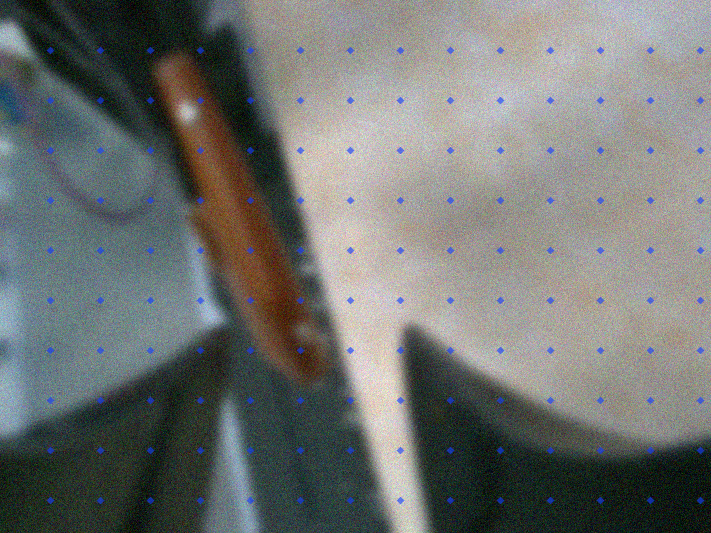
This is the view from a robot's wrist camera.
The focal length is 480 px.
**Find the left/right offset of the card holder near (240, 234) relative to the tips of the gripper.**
left 2.2 centimetres

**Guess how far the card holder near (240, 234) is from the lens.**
14.1 centimetres

